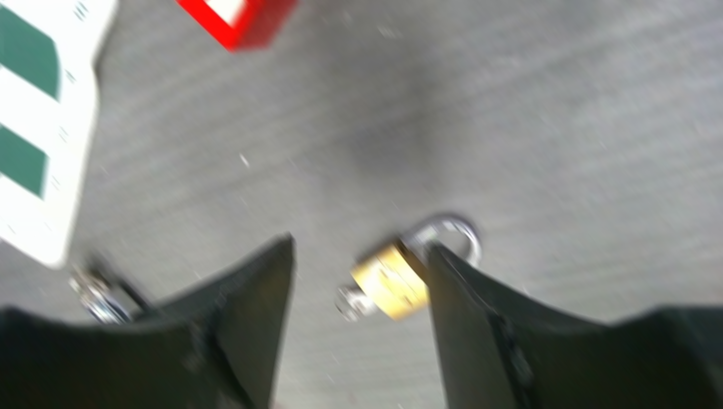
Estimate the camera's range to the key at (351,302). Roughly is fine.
22 cm
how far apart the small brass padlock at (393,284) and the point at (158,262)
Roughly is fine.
16 cm
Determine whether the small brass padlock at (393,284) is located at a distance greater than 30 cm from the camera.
No
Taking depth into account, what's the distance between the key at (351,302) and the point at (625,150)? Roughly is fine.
15 cm
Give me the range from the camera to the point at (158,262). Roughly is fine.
24 cm
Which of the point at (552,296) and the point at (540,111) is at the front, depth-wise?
The point at (540,111)
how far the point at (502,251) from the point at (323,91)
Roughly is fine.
12 cm
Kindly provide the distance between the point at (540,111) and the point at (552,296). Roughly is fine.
10 cm
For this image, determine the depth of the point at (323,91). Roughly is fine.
17 cm
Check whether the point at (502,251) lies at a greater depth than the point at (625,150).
Yes
